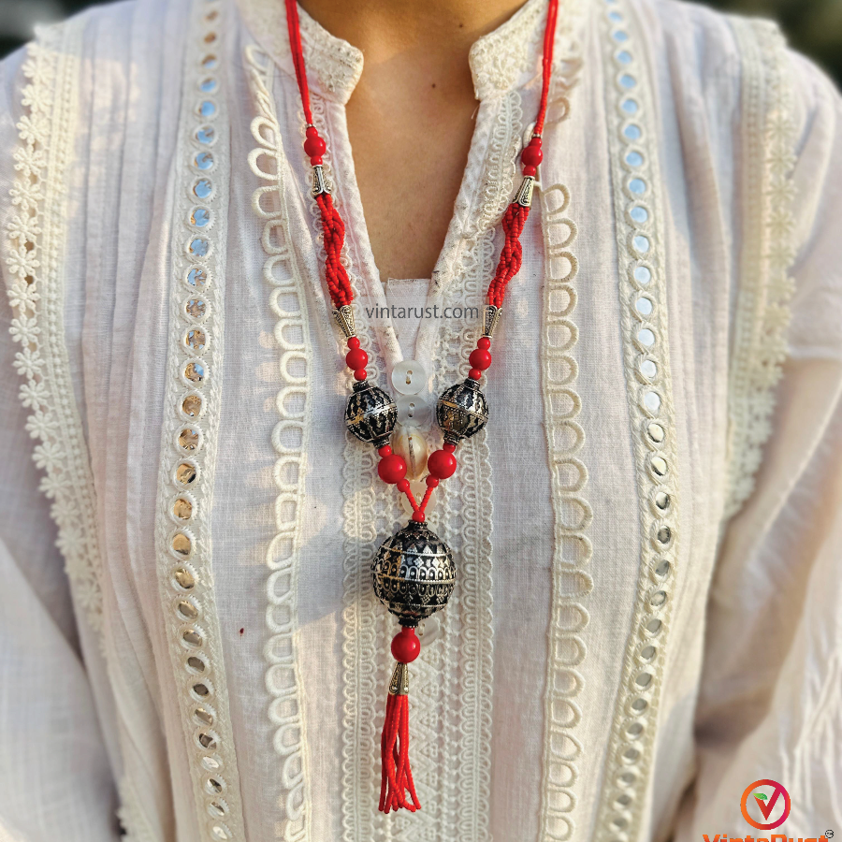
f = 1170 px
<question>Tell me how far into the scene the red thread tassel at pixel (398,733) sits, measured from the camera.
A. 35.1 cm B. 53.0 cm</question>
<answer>B</answer>
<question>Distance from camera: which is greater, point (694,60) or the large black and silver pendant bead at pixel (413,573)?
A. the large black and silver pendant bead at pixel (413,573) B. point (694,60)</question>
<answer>B</answer>
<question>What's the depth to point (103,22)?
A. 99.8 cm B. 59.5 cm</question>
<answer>B</answer>
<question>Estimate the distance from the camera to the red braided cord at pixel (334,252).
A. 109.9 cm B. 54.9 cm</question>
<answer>B</answer>
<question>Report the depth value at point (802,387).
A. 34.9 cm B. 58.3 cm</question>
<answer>B</answer>
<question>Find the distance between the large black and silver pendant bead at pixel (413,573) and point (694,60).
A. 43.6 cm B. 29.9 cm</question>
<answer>B</answer>
